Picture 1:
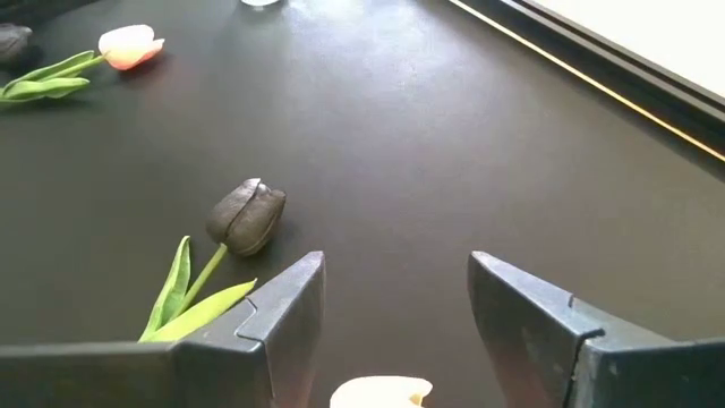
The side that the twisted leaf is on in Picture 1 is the left.
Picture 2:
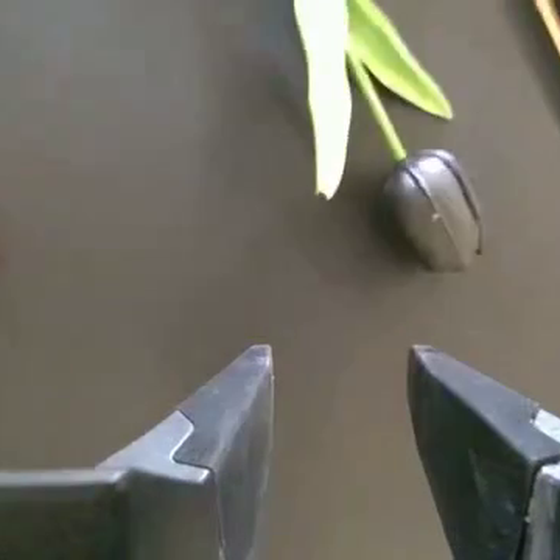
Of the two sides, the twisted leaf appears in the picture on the right.
